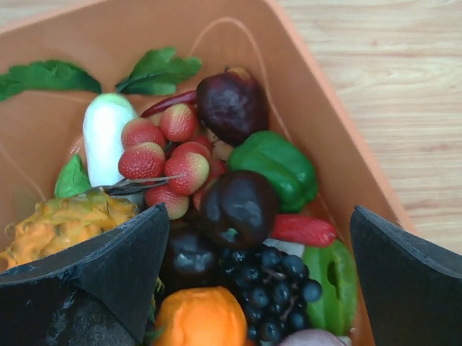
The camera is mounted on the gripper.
<question>Does the dark round fruit at (311, 287) have to be shifted right or left in the frame to come in line with the gripper?</question>
<answer>left</answer>
<question>Looking from the dark round fruit at (311, 287) in the image, is the green pepper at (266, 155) up or down?</question>
<answer>up</answer>
